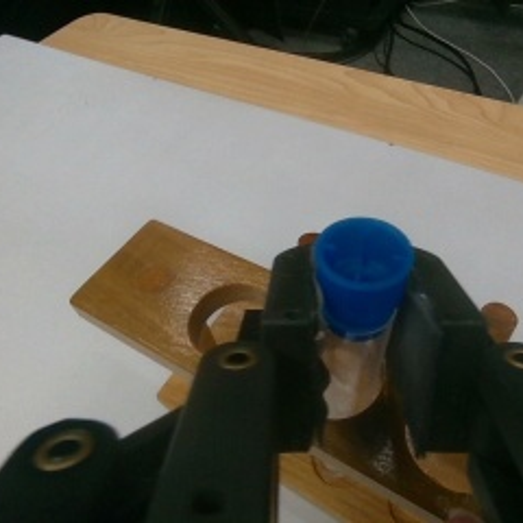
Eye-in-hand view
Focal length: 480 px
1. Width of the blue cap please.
0.015 meters.
